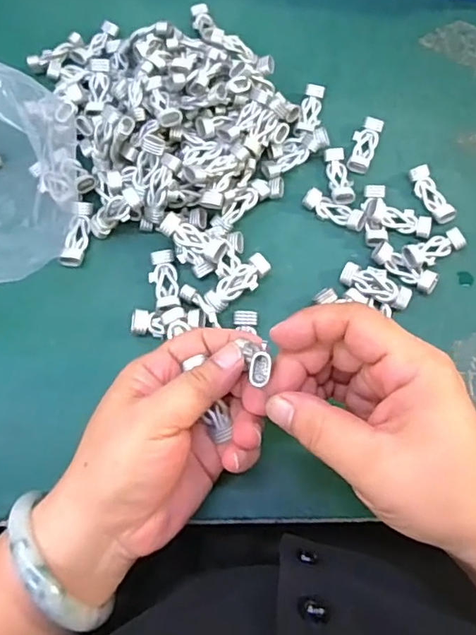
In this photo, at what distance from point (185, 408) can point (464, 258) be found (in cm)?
21.4

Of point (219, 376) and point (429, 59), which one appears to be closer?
point (219, 376)

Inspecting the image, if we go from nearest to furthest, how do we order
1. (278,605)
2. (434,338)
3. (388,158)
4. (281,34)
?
(278,605), (434,338), (388,158), (281,34)

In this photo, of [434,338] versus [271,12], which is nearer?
[434,338]

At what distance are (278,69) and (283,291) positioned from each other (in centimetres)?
18.5

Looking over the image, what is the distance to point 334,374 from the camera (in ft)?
0.865

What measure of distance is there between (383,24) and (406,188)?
6.18 inches

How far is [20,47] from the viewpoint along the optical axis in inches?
15.87

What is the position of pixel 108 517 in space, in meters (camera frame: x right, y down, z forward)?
(-0.055, 0.084, 0.248)

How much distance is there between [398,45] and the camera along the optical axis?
1.292 feet

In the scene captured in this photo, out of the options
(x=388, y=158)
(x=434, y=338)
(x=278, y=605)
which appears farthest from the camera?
(x=388, y=158)

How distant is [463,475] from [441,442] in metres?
0.015

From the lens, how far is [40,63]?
397mm

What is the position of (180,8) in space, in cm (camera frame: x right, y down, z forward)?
(-4.9, -26.3, 42.6)

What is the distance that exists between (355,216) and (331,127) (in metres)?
0.080

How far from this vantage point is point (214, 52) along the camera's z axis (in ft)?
1.158

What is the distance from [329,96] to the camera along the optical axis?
1.270 feet

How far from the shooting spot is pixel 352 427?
0.734ft

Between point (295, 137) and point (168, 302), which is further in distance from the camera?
point (295, 137)

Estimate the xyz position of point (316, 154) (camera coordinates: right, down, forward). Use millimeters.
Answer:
(56, -118, 367)

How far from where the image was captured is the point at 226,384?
0.871 feet

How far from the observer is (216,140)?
1.150ft

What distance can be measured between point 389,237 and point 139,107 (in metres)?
0.190
